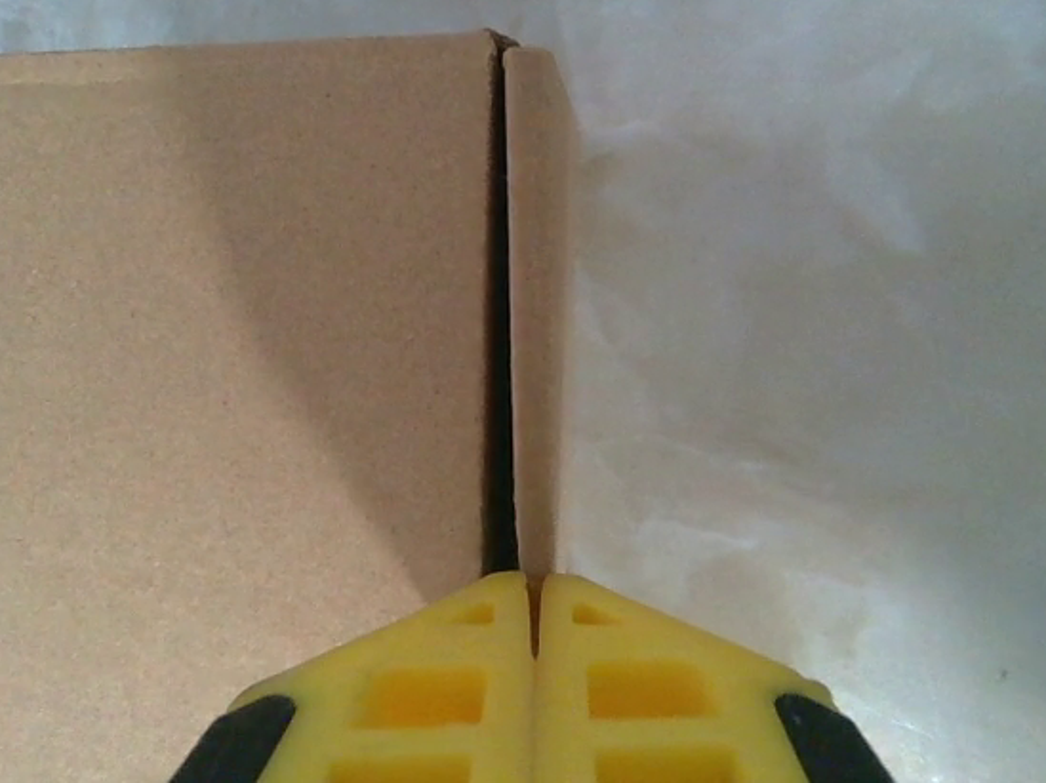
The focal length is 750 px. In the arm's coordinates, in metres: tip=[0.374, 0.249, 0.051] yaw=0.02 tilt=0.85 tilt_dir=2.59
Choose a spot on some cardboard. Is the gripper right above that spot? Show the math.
Cardboard: pixel (231, 412)
Spot straight below the gripper: (699, 544)
Error right in the image ≈ -0.041 m
Error up in the image ≈ 0.024 m
Image right, in the arm's axes = (cos(yaw), sin(yaw)) = (cos(0.02), sin(0.02)) = (1.000, 0.020)
Image up, in the arm's axes = (-sin(yaw), cos(yaw)) = (-0.020, 1.000)
Move = error right × image right + error up × image up = -0.041 × (1.000, 0.020) + 0.024 × (-0.020, 1.000) = (-0.041, 0.023) m
Goal = tip + move = (0.374, 0.249) + (-0.041, 0.023) = (0.333, 0.272) m
Distance to move = √((-0.041)² + 0.023²) = 0.047 m
Lined up (within 0.02 m)? 0.047 ≥ 0.02, so no
